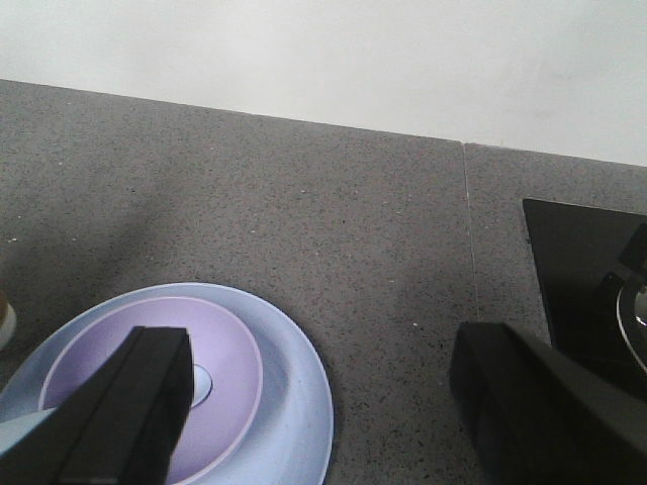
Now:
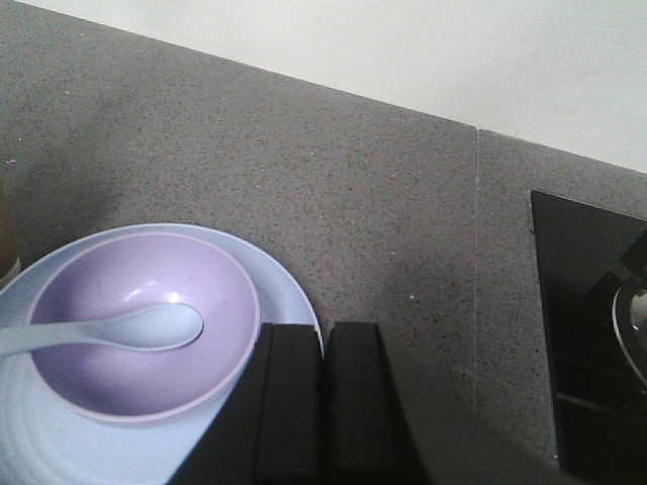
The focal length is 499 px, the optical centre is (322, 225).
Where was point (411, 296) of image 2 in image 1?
[415, 323]
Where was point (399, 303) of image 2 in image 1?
[404, 332]
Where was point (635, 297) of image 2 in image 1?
[638, 295]
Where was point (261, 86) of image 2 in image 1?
[246, 130]
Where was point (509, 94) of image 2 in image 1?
[488, 106]
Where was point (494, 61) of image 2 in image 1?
[469, 77]
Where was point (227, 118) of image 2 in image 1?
[217, 167]
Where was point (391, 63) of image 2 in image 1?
[369, 91]
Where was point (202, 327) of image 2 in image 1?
[211, 384]
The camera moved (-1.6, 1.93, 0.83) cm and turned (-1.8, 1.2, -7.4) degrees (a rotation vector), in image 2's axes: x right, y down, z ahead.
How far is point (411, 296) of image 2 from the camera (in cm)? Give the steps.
Same point in image 1: (415, 323)
Lens distortion: small
Without the rotation = (415, 323) rotated by (1.8, -1.2, 7.4) degrees = (391, 317)
Shift in y = 317 − 296 = 21 px
Pixels from centre = 317 − 225 = 92 px
Depth = (focal length × move down − pixels from centre × move ahead) / shift = (499 × 1.93 − 92 × 0.83) / 21 = (963.07 − 76.36) / 21 = 886.71 / 21 = 42.2 cm
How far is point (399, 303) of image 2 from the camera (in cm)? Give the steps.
Same point in image 1: (404, 332)
Lens distortion: small
Without the rotation = (404, 332) rotated by (1.8, -1.2, 7.4) degrees = (380, 324)
Shift in y = 324 − 303 = 21 px
Pixels from centre = 324 − 225 = 99 px
Depth = (focal length × move down − pixels from centre × move ahead) / shift = (499 × 1.93 − 99 × 0.83) / 21 = (963.07 − 82.17) / 21 = 880.9 / 21 = 41.9 cm
